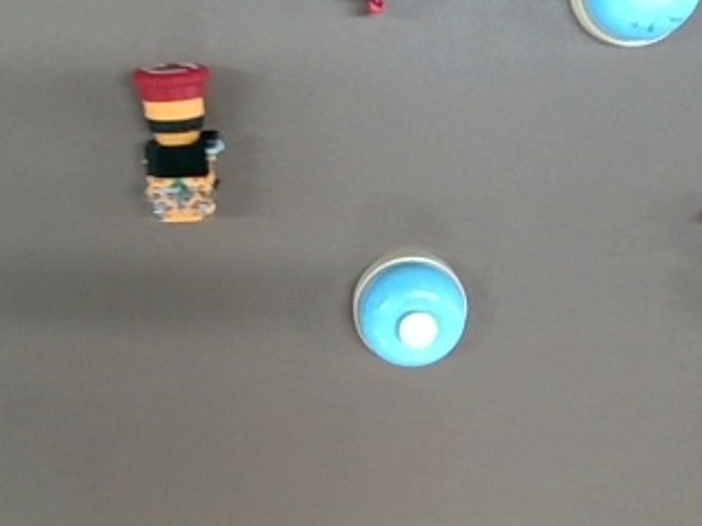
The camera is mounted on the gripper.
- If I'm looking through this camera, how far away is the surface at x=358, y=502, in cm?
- 52.4 centimetres
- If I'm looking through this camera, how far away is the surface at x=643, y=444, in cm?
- 51.9 centimetres
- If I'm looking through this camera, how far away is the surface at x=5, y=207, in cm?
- 46.6 centimetres
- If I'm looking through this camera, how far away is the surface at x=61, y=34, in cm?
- 44.3 centimetres
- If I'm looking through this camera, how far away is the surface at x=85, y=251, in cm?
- 47.5 centimetres
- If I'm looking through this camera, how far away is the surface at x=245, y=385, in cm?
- 50.0 centimetres
